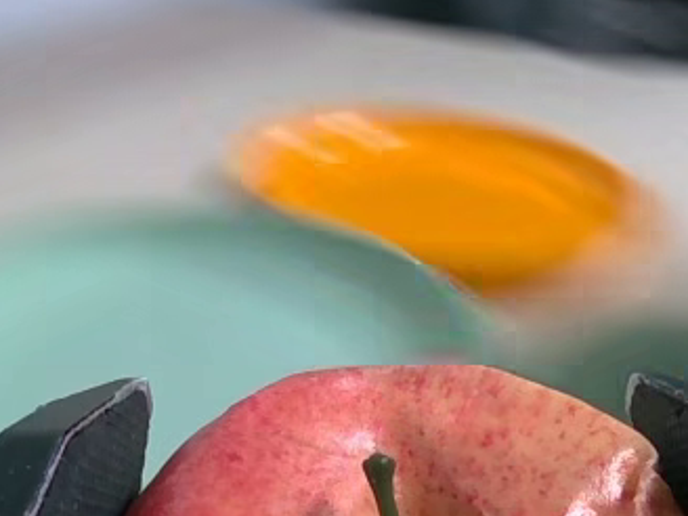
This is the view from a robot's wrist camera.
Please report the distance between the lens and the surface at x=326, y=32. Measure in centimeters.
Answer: Approximately 83.2 cm
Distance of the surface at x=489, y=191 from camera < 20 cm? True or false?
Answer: False
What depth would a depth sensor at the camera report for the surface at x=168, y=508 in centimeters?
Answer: Approximately 7.7 cm
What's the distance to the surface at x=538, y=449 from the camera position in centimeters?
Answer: Approximately 8.4 cm
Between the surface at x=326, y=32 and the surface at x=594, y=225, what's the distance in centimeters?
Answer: Approximately 49.0 cm
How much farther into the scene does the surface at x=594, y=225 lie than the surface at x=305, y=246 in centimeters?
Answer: Approximately 7.1 cm
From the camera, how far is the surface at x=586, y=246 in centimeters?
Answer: Approximately 38.7 cm
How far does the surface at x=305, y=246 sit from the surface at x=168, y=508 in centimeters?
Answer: Approximately 26.2 cm
